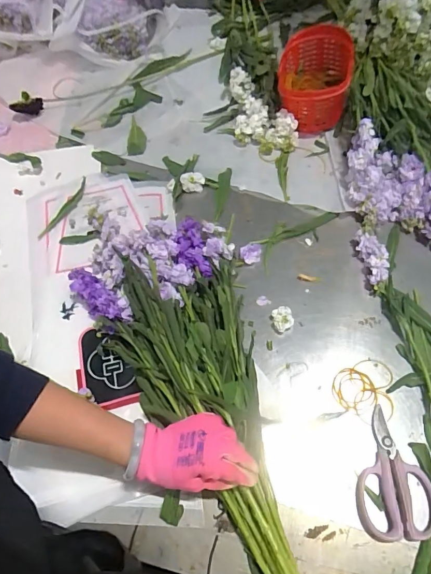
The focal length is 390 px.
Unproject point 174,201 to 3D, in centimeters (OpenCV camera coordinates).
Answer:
(-6.9, -14.7, 71.7)

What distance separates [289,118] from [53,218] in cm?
46.3

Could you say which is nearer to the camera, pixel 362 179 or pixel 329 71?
pixel 362 179

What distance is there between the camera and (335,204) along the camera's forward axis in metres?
0.670

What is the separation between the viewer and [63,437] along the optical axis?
0.395m

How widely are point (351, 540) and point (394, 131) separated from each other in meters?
0.650

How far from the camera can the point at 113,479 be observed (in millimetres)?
478

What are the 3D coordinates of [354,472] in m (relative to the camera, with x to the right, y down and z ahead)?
(0.176, 0.237, 0.455)

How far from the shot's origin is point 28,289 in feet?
2.110

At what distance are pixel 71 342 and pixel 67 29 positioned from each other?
639mm

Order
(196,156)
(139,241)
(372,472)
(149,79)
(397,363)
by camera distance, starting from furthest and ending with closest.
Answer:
(149,79) > (196,156) > (139,241) > (397,363) > (372,472)

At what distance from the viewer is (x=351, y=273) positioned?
608 mm

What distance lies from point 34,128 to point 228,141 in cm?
38.5

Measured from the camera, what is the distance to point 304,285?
611 millimetres

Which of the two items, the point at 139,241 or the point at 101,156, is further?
the point at 101,156

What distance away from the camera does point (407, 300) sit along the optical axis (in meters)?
0.573

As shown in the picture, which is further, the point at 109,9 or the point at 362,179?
the point at 109,9

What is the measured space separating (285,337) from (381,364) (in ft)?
0.461

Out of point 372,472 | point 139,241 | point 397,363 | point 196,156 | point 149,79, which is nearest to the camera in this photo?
point 372,472

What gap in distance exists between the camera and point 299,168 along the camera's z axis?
2.406 feet

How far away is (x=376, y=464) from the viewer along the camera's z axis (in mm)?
454

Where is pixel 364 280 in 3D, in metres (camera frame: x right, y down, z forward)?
(0.236, -0.008, 0.599)

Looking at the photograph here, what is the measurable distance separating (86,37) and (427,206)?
0.755 meters
